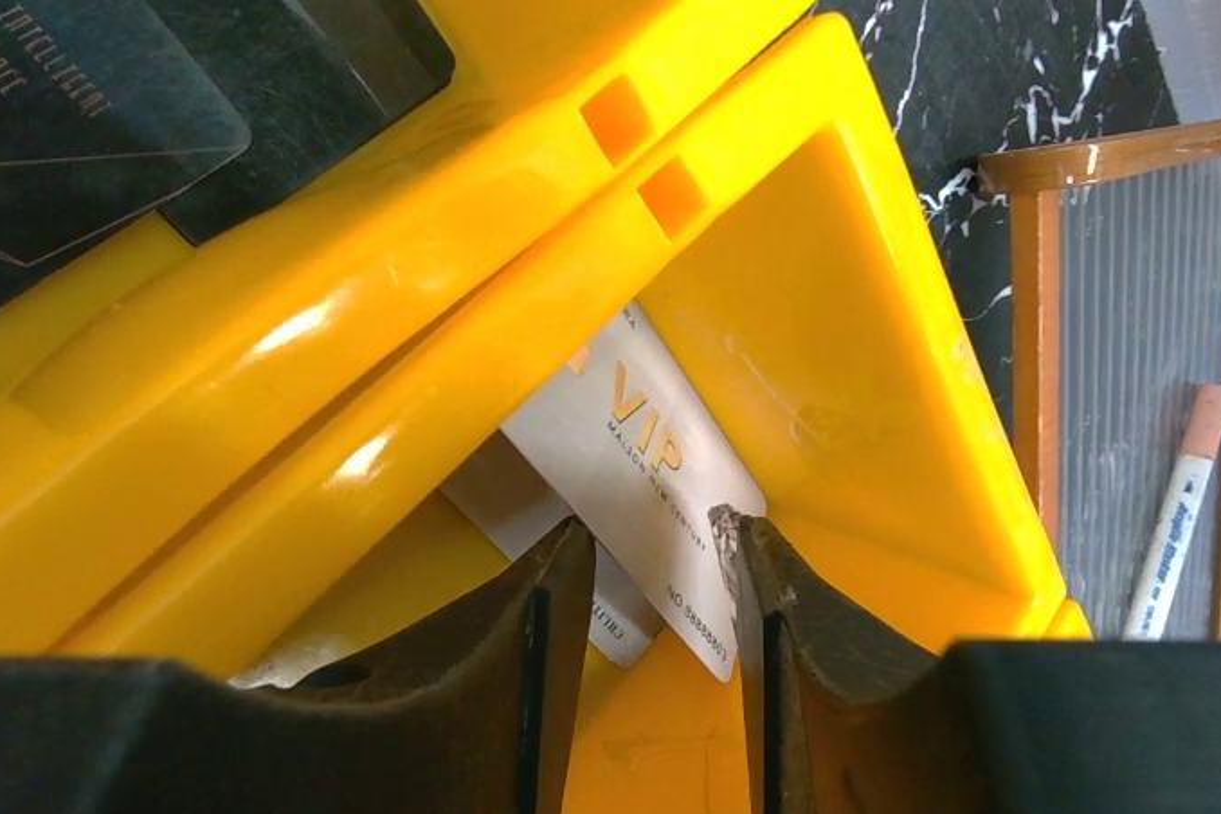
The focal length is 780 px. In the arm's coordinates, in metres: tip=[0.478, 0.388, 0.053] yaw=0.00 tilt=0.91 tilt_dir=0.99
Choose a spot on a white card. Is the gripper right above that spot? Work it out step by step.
White card: at (613, 431)
Going straight down, the gripper lands at: (627, 519)
Gap right in the picture ≈ -0.002 m
Gap up in the picture ≈ 0.018 m
Picture right, in the arm's axes = (cos(yaw), sin(yaw)) = (cos(0.00), sin(0.00)) = (1.000, 0.000)
Picture up, in the arm's axes = (-sin(yaw), cos(yaw)) = (0.000, 1.000)
Move = gap right × picture right + gap up × picture up = -0.002 × (1.000, 0.000) + 0.018 × (0.000, 1.000) = (-0.002, 0.018) m
New position = tip + move = (0.478, 0.388) + (-0.002, 0.018) = (0.476, 0.406) m
Length of the move = √((-0.002)² + 0.018²) = 0.018 m
Lined up (within 0.02 m)? 0.018 < 0.02, so yes
